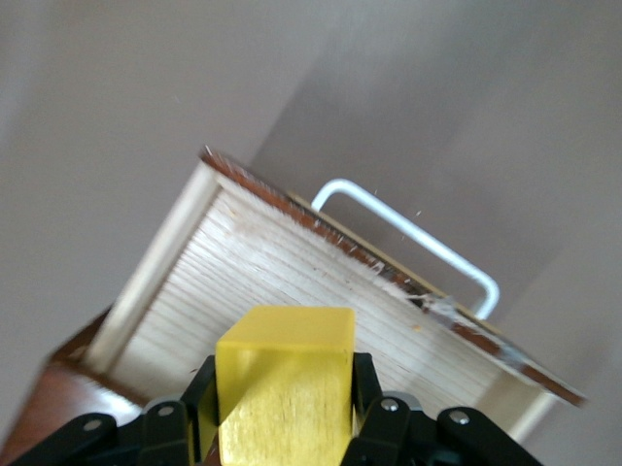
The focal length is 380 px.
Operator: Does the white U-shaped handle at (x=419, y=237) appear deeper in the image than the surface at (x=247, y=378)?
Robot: Yep
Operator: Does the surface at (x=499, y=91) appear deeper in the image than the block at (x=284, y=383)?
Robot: Yep
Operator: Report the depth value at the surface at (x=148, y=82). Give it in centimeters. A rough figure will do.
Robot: About 39 cm
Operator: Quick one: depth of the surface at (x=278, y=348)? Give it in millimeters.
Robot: About 135 mm
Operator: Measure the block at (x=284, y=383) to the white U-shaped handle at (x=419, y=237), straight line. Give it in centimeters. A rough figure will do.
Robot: About 32 cm
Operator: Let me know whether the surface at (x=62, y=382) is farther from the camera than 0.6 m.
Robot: Nope
